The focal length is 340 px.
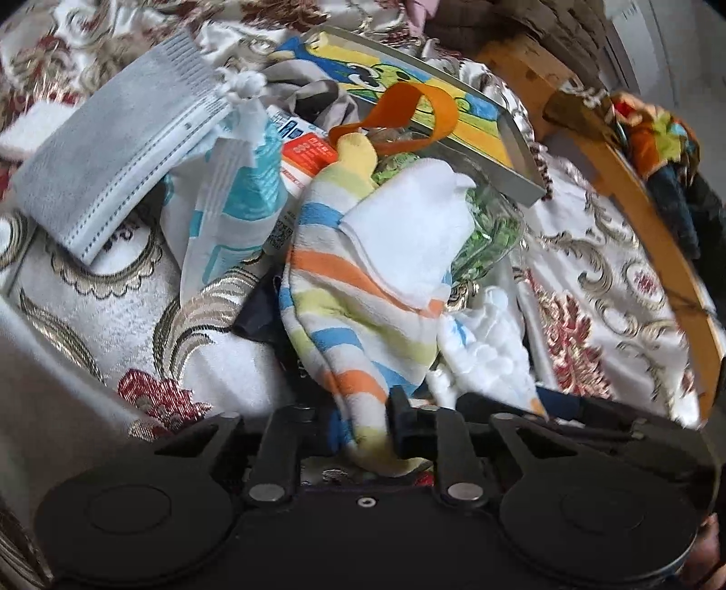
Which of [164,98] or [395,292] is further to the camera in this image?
[395,292]

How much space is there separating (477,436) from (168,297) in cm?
12.9

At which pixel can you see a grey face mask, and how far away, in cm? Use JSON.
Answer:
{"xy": [118, 150], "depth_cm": 8.6}

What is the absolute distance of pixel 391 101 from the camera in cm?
20.0

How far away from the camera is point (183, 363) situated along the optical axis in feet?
0.39

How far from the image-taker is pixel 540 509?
0.162 ft

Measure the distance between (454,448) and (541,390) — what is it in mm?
160

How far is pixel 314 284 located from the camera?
0.14 metres

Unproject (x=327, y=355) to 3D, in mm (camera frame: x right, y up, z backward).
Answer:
(-15, -16, -131)

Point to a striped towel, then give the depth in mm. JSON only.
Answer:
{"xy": [344, 299], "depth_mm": 149}

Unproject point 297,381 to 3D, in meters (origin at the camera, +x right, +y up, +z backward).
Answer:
(-0.030, -0.029, -0.142)

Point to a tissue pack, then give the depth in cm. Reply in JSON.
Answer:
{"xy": [236, 204], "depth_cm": 10.9}

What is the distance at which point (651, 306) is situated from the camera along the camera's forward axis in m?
0.35

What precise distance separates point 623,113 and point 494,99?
0.28 meters

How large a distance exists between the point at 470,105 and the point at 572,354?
430 mm

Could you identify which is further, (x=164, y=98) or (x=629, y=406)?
(x=629, y=406)

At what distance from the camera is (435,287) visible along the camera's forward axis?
18.5cm

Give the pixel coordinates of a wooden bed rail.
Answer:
(657, 240)

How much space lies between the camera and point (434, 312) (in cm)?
17.9

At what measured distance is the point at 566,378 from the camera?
29.4cm

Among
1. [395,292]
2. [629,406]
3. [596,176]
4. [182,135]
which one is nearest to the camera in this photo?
[182,135]
